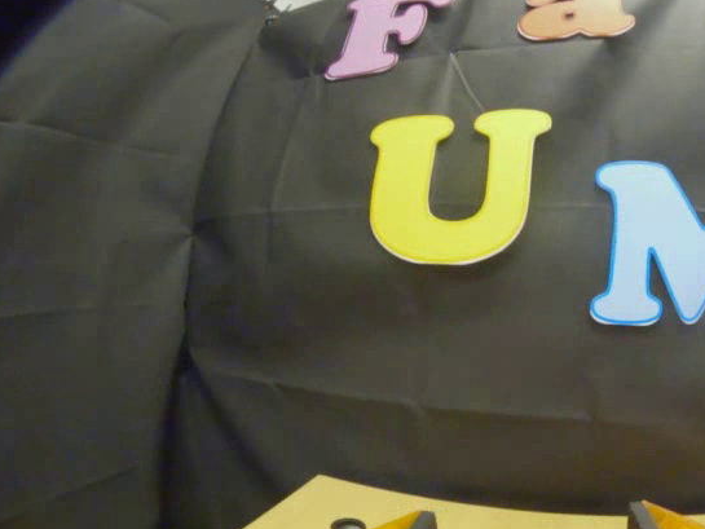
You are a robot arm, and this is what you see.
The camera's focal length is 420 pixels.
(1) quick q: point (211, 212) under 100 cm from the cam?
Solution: yes
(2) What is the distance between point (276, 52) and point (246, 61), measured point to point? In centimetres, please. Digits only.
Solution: 8.3
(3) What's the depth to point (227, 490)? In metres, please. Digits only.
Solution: 0.704
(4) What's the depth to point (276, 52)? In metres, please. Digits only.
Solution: 0.776
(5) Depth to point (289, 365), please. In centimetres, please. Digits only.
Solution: 64.3
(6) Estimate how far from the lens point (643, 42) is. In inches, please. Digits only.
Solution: 17.4
